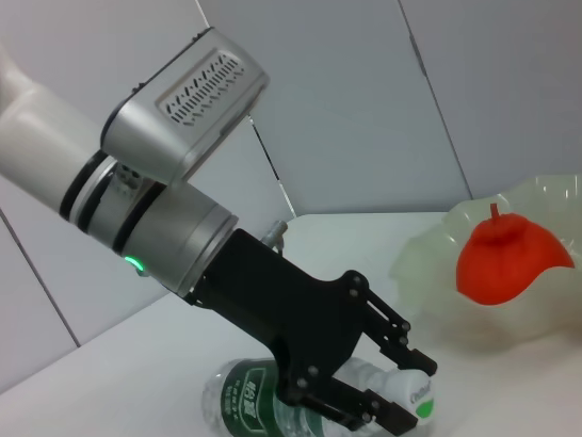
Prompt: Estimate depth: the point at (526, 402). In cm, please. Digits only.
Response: 39.5

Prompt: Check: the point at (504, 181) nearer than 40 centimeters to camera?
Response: no

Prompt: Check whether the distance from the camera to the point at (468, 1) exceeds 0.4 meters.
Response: yes

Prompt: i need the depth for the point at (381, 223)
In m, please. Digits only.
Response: 0.847

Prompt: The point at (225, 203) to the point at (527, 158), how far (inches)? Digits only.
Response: 20.0

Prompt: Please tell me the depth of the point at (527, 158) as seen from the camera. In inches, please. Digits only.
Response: 26.3

